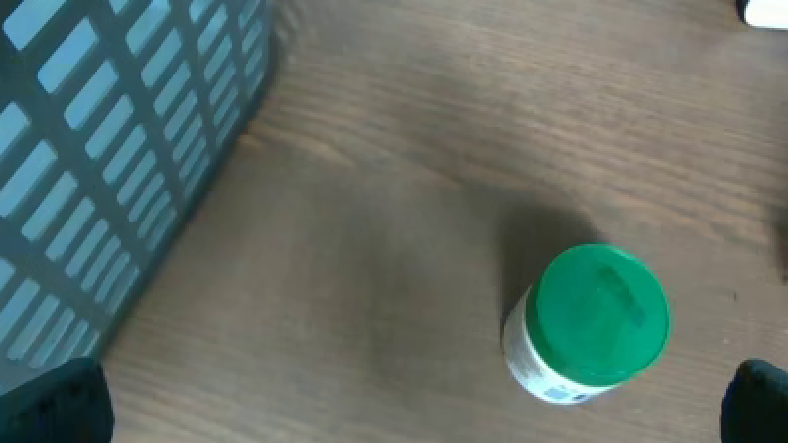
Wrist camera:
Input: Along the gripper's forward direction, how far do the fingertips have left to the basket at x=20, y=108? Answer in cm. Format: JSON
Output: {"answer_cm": 10.8}
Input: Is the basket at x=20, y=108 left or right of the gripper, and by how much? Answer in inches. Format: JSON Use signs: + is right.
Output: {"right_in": -4.6}
